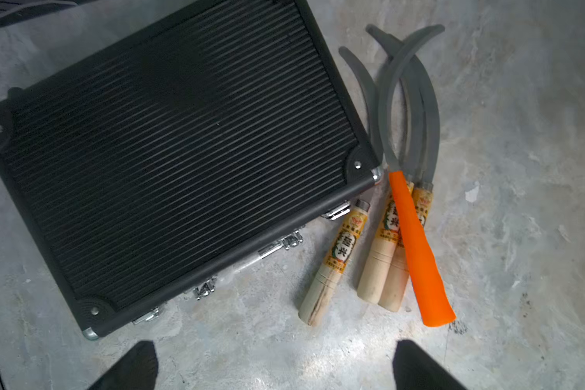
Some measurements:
(1) In normalised coordinates running from -1 at the right edge to +1 at the left edge, is the orange-handled sickle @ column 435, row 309's horizontal coordinate negative or positive?
Options: positive | negative
Solution: negative
(2) Swinging the camera right or left: which one points it more away from the orange-handled sickle?
Options: left | right
Solution: left
(3) To push the black case @ column 166, row 156 off the farther of the photo's left and right edges, which side of it do I poke, right or left?
Options: right | left
Solution: left
